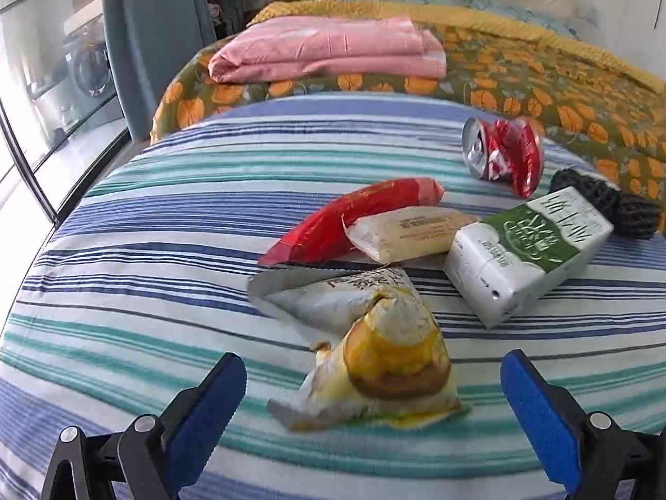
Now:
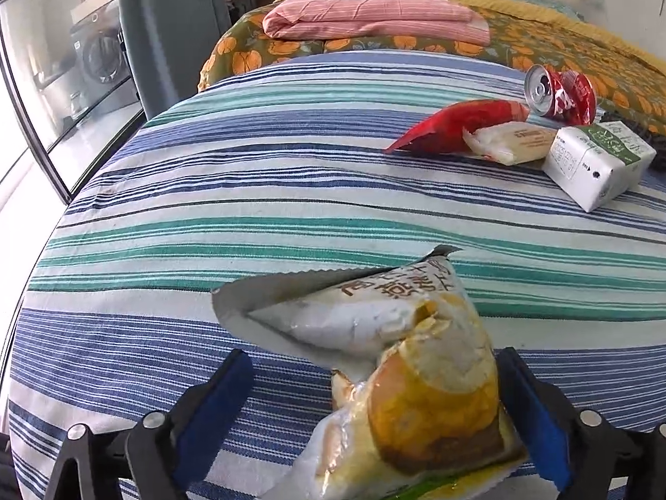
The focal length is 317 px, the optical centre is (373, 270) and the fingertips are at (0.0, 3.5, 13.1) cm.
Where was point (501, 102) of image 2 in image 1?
[405, 182]
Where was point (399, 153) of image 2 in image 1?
[271, 264]
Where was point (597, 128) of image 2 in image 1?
[523, 214]
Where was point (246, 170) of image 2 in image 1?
[144, 275]
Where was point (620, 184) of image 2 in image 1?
[542, 289]
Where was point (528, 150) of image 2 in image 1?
[417, 243]
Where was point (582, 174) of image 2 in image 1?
[480, 289]
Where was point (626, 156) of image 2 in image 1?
[553, 255]
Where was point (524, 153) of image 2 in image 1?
[410, 248]
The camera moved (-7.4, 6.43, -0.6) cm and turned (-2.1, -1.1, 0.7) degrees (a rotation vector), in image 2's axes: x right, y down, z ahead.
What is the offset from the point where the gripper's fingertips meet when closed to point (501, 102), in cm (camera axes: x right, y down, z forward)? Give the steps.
Same point in image 1: (405, 182)
Lens distortion: too large to triangulate
Depth ≈ 20.2 cm
Right of the camera ≈ 9.7 cm
Down from the camera ≈ -12.8 cm
Offset = (right, down, depth) − fingertips = (9.7, -12.8, 20.2) − (0.0, 3.5, 13.1) = (9.7, -16.3, 7.1) cm
Would closing now pinch that exact spot? no
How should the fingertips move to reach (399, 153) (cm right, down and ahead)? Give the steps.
Same point in image 1: (271, 264)
Lens distortion: small
With the camera's turn undone = (271, 264) rotated by (2.1, 1.1, -0.7) degrees = (277, 254)
Shift in x = 277 − 399 = -122 px
Pixels from centre = 277 − 373 = -96 px
Depth = (focal length × move right − pixels from centre × move ahead) / shift = (317 × (-7.4) − (-96) × (-0.6)) / (-122) = (-2345.8 − 57.6) / (-122) = -2403.4 / (-122) = 19.7 cm
Right of the camera ≈ 1.7 cm
Down from the camera ≈ -7.7 cm
Offset = (right, down, depth) − fingertips = (1.7, -7.7, 19.7) − (0.0, 3.5, 13.1) = (1.7, -11.2, 6.6) cm
Would closing now pinch that exact spot? no
